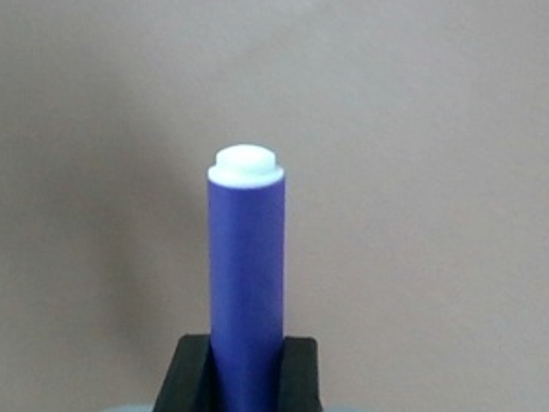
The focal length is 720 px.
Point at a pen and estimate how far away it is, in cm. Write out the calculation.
Location: (246, 250)
Edge pixels: (209, 345), (281, 345)
Apparent span = 281 − 209 = 72 px
Real span ≈ 1.5 cm
Distance = focal length × real span ÷ apparent span = 720 × 1.5 ÷ 72 = 15.0 cm
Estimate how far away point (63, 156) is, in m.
0.347
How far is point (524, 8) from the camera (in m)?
0.361
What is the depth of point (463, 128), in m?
0.364
